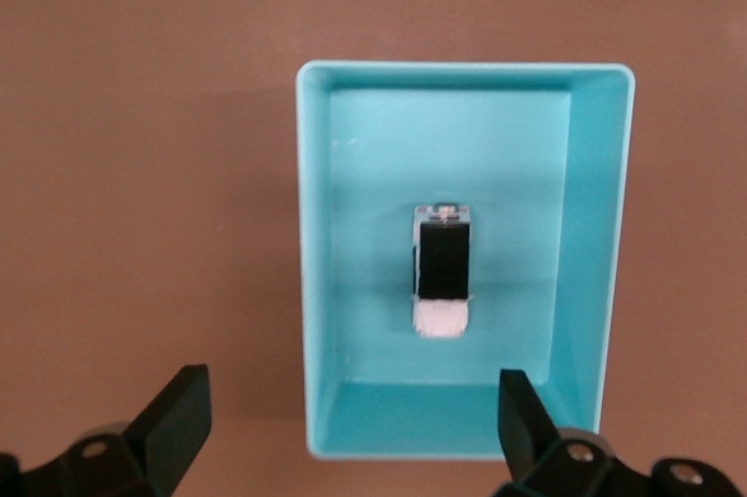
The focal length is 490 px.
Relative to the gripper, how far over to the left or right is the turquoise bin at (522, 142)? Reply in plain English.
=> The lateral shift required before the jaws line up with the turquoise bin at (522, 142) is 13.4cm right.
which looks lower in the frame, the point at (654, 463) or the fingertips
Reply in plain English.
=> In the frame, the point at (654, 463) appears lower than the fingertips.
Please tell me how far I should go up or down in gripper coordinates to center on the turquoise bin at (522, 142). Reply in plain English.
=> For the arm to point straight at the turquoise bin at (522, 142), its up/down shift in the gripper's own frame is 8.1cm up.
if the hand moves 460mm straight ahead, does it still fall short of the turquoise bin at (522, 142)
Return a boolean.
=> False
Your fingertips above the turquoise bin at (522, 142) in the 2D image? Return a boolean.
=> False.
